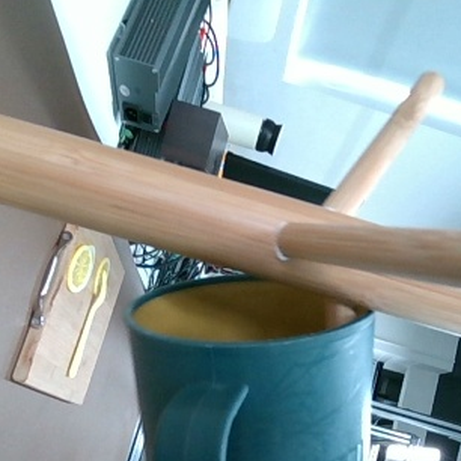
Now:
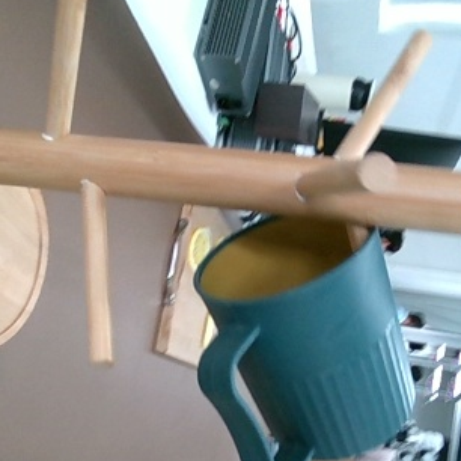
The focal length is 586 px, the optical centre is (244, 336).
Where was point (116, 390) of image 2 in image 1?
out of view
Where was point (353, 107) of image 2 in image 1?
[259, 147]
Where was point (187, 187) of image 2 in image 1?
[118, 212]
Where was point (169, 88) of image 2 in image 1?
[75, 82]
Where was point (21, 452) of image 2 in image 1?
out of view
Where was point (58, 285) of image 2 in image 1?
out of view
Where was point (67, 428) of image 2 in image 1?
out of view
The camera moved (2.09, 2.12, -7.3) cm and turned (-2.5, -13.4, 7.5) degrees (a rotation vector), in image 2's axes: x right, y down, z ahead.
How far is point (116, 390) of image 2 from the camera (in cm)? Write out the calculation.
Match in image 1: out of view, so can't triangulate
Estimated depth ≈ 65.7 cm
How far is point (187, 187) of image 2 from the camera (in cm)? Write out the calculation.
Match in image 1: (118, 212)
Lens distortion: small
Without the rotation = (118, 212) rotated by (2.5, 13.4, -7.5) degrees = (240, 197)
Disparity in x = 240 − 187 = 53 px
Pixels from centre = 240 − 244 = -4 px
Depth = (focal length × move right − pixels from centre × move ahead) ÷ disparity = (586 × 2.09 − (-4) × (-7.3)) ÷ 53 = (1224.74 − 29.2) ÷ 53 = 1195.54 ÷ 53 = 22.6 cm
